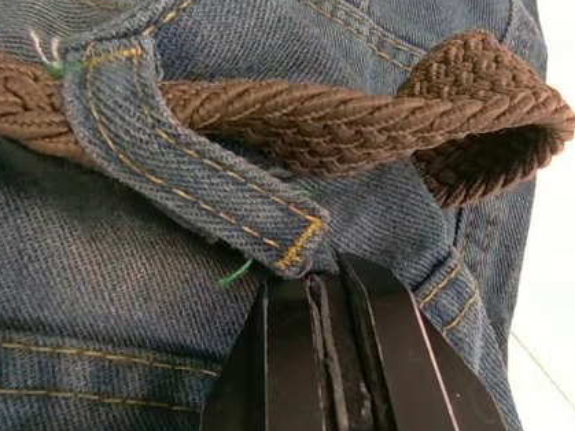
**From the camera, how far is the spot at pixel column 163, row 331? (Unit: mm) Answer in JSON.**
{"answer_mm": 85}

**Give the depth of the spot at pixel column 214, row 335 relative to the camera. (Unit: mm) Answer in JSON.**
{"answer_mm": 89}

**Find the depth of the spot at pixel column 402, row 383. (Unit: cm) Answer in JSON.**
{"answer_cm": 6.2}

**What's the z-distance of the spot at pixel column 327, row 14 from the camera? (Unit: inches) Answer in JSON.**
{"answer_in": 5.5}

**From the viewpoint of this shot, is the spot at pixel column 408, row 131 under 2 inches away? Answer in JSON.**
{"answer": false}

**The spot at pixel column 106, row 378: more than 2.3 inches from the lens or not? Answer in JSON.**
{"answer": true}

